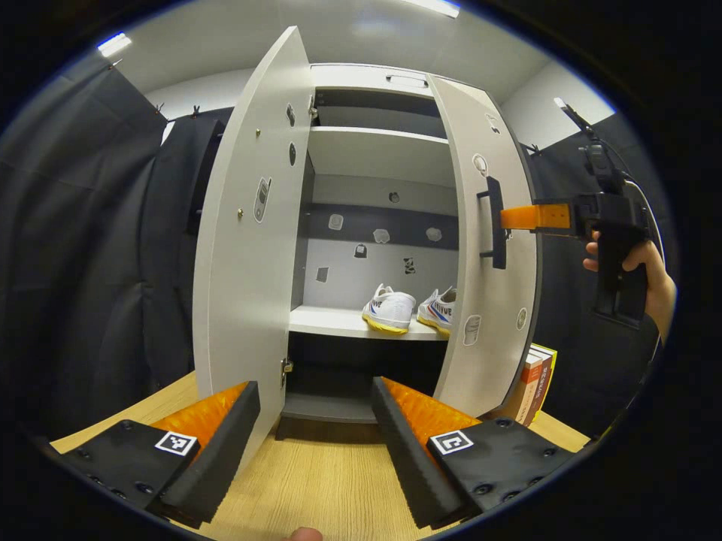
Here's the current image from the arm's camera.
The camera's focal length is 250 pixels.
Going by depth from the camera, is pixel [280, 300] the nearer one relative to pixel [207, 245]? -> No.
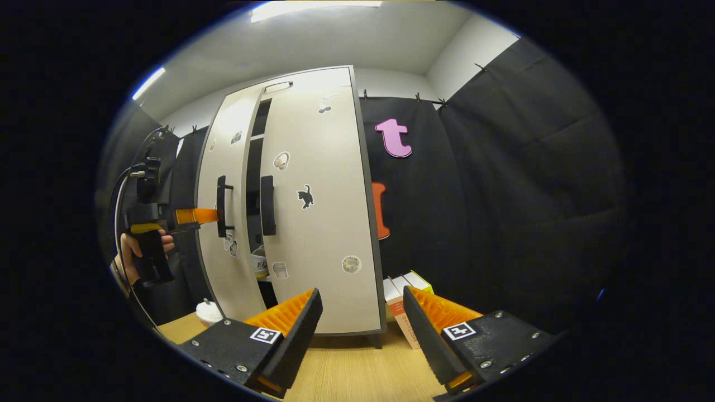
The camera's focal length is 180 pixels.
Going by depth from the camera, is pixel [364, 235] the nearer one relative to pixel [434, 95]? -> Yes.
